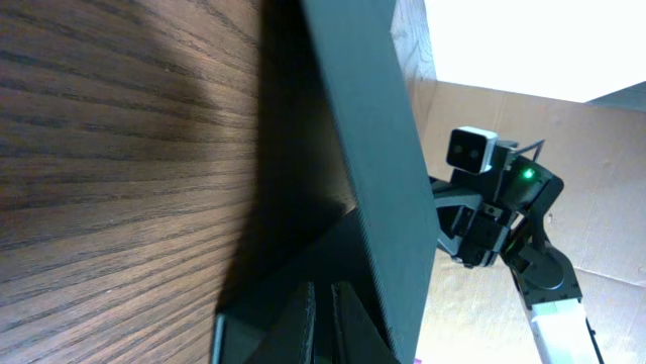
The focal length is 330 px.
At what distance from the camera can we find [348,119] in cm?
11.7

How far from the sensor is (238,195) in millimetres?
137

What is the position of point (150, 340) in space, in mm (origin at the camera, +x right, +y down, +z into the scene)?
(-59, 53, 109)

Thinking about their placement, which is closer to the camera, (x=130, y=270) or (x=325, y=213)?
(x=130, y=270)

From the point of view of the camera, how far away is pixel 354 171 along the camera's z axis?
11.4 centimetres

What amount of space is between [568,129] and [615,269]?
37.2 cm

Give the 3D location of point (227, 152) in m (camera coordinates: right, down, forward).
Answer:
(-0.037, -0.011, 0.123)

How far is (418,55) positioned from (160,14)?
0.47 m

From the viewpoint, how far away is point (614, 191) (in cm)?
81.0

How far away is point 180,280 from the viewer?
0.12 metres

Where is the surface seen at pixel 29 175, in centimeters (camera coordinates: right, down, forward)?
(-5.9, -0.1, 6.5)

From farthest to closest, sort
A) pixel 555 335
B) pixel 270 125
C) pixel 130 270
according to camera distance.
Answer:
pixel 555 335
pixel 270 125
pixel 130 270

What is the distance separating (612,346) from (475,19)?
2.951 ft

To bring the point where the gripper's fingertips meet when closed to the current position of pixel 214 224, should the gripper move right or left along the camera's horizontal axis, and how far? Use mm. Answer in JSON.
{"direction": "left", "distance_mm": 42}

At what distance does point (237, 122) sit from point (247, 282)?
0.08 meters

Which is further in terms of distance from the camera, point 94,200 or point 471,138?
point 471,138

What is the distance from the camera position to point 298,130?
6.85 inches

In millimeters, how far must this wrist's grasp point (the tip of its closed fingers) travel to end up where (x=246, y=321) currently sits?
65

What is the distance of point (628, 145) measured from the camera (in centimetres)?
79.4

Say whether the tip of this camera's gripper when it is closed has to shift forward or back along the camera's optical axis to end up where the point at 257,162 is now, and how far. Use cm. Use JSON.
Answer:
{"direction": "forward", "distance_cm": 4.9}

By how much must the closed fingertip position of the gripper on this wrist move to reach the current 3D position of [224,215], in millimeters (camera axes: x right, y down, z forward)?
(-39, -20, 36)

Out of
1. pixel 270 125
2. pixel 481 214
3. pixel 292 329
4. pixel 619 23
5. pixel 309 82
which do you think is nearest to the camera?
pixel 292 329

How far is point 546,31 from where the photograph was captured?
0.52 metres

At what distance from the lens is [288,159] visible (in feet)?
0.56

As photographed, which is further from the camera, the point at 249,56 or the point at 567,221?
the point at 567,221

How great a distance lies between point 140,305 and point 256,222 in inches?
2.53

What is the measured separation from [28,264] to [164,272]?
1.61 inches
